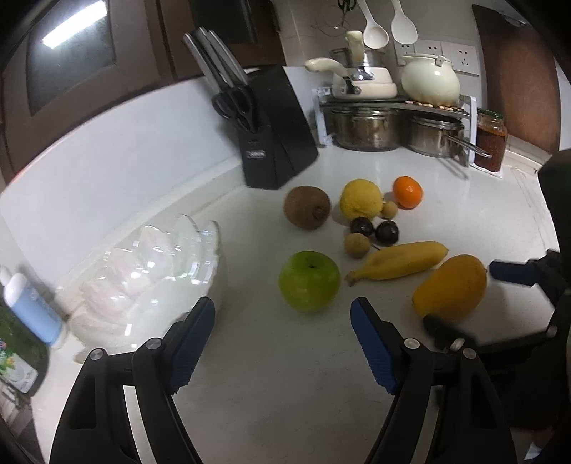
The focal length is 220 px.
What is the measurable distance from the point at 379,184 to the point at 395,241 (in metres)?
0.164

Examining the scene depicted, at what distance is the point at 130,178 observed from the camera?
289 mm

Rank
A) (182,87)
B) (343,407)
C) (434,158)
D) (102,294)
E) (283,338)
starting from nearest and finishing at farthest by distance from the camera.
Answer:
(343,407) < (283,338) < (102,294) < (182,87) < (434,158)

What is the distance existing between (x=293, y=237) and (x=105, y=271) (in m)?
0.251

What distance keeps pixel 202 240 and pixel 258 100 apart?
0.767 feet

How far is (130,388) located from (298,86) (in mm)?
688

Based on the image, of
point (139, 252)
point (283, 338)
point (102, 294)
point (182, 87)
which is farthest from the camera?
point (182, 87)

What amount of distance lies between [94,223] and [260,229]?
0.281 metres

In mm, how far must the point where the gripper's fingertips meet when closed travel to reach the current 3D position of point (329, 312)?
71

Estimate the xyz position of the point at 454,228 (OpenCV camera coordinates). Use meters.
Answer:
(0.225, -0.019, 0.221)

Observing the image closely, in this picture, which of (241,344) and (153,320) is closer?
(241,344)

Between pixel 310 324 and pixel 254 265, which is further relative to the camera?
pixel 254 265

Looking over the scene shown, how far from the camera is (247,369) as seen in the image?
153 mm

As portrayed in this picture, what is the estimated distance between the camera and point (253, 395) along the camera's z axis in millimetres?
135

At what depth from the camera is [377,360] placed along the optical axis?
0.241 feet

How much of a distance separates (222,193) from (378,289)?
0.345 meters

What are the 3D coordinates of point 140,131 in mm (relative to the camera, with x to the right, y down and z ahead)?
(-234, -183, 272)

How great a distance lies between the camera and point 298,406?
0.123 metres

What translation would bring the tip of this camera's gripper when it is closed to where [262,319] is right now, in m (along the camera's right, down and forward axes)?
(-0.018, 0.035, 0.059)

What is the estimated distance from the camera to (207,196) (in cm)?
40.0

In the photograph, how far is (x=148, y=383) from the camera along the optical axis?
49 mm

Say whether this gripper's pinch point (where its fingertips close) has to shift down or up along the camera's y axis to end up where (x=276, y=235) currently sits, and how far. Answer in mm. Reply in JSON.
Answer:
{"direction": "up", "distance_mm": 44}

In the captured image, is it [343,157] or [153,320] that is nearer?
[153,320]

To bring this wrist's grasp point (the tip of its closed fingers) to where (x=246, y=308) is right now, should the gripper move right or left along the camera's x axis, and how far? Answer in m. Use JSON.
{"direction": "left", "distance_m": 0.035}

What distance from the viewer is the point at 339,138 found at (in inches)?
20.33

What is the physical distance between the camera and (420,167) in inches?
14.77

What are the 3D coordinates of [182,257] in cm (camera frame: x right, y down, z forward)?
(-11.9, 1.8, 24.1)
